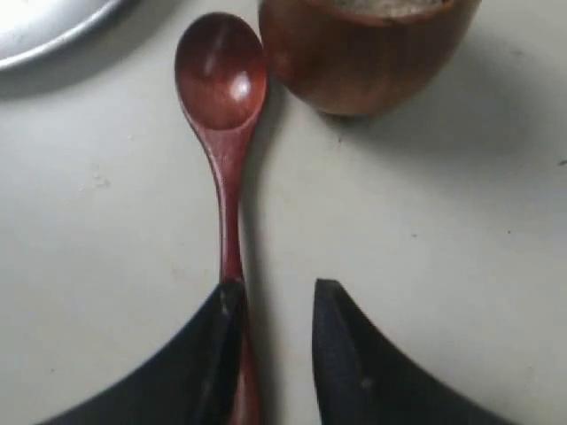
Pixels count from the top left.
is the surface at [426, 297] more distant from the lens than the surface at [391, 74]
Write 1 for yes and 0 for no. 1
